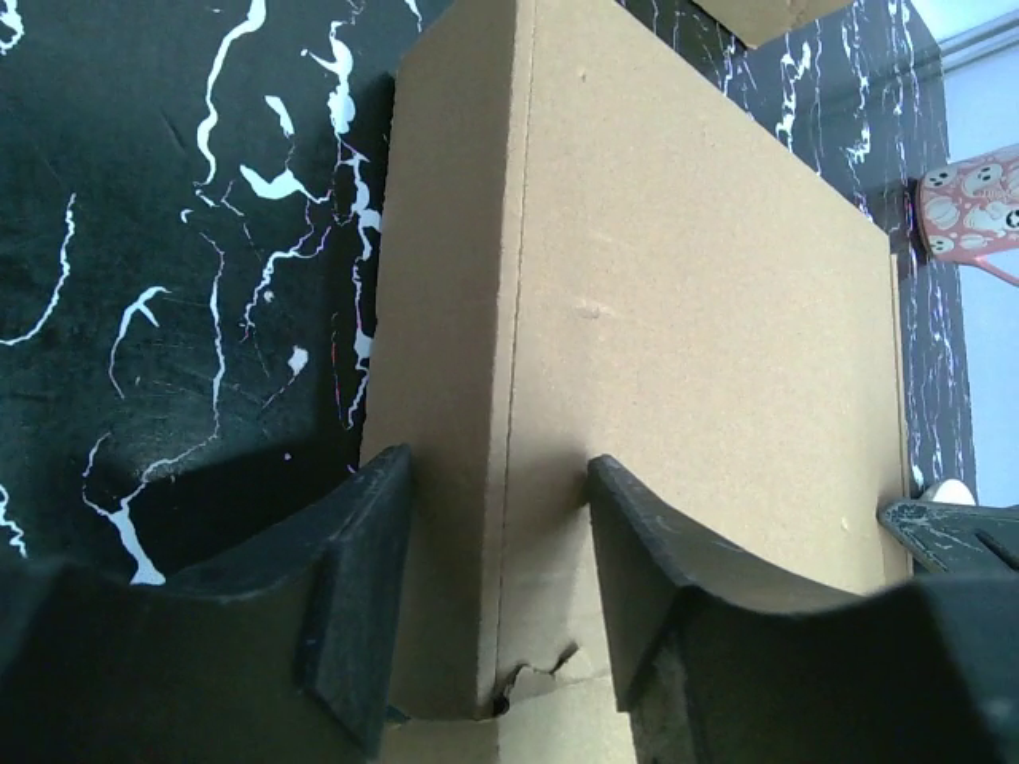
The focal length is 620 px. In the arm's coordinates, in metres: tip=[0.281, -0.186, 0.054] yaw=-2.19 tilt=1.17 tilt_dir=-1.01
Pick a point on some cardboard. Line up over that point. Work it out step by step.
Cardboard: pixel (616, 274)
Where the gripper would land: (503, 468)
Error right in the image ≈ 0.025 m
Error up in the image ≈ 0.051 m
Image right, in the arm's axes = (cos(yaw), sin(yaw)) = (cos(-2.19), sin(-2.19)) = (-0.580, -0.814)
Image up, in the arm's axes = (-sin(yaw), cos(yaw)) = (0.814, -0.580)
Move = error right * image right + error up * image up = 0.025 * (-0.580, -0.814) + 0.051 * (0.814, -0.580) = (0.027, -0.050) m
Goal = tip + move = (0.281, -0.186) + (0.027, -0.050) = (0.308, -0.236) m
Distance to move = sqrt(0.027^2 + (-0.050)^2) = 0.057 m
Already lined up (within 0.02 m)? 0.057 >= 0.02, so no
